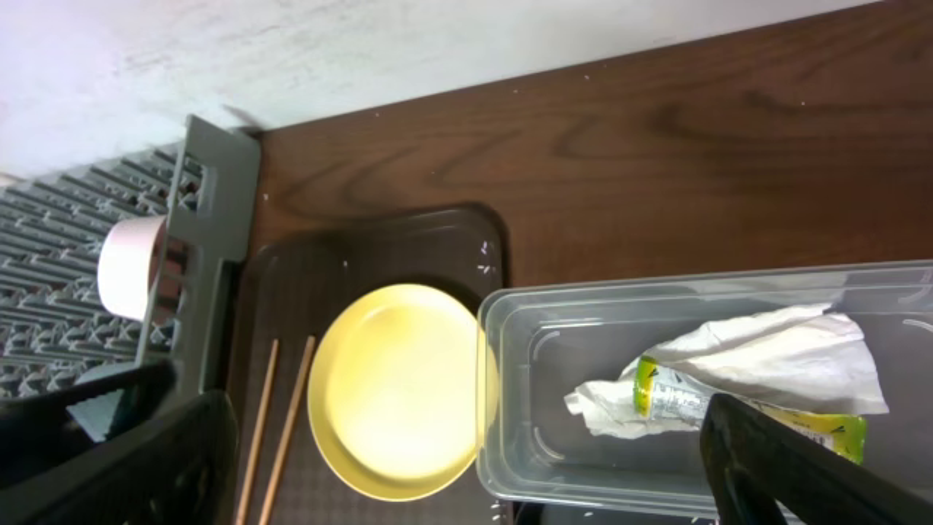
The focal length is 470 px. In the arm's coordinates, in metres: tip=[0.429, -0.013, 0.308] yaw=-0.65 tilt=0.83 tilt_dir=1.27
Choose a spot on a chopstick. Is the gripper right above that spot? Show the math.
Chopstick: at (309, 344)
Going straight down, the gripper lands at: (600, 430)
Gap right in the picture ≈ -0.281 m
Gap up in the picture ≈ 0.080 m
Picture right, in the arm's axes = (cos(yaw), sin(yaw)) = (cos(-0.65), sin(-0.65)) = (0.796, -0.605)
Picture up, in the arm's axes = (-sin(yaw), cos(yaw)) = (0.605, 0.796)
Move = gap right × picture right + gap up × picture up = -0.281 × (0.796, -0.605) + 0.080 × (0.605, 0.796) = (-0.175, 0.234) m
Goal = tip + move = (0.429, -0.013) + (-0.175, 0.234) = (0.254, 0.221) m
Length of the move = √((-0.175)² + 0.234²) = 0.292 m
Lined up (within 0.02 m)? 0.292 ≥ 0.02, so no
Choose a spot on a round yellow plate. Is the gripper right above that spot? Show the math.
Round yellow plate: at (394, 369)
Going straight down, the gripper lands at: (600, 430)
Gap right in the picture ≈ -0.183 m
Gap up in the picture ≈ 0.053 m
Picture right, in the arm's axes = (cos(yaw), sin(yaw)) = (cos(-0.65), sin(-0.65)) = (0.796, -0.605)
Picture up, in the arm's axes = (-sin(yaw), cos(yaw)) = (0.605, 0.796)
Move = gap right × picture right + gap up × picture up = -0.183 × (0.796, -0.605) + 0.053 × (0.605, 0.796) = (-0.114, 0.153) m
Goal = tip + move = (0.429, -0.013) + (-0.114, 0.153) = (0.315, 0.140) m
Length of the move = √((-0.114)² + 0.153²) = 0.191 m
Lined up (within 0.02 m)? 0.191 ≥ 0.02, so no
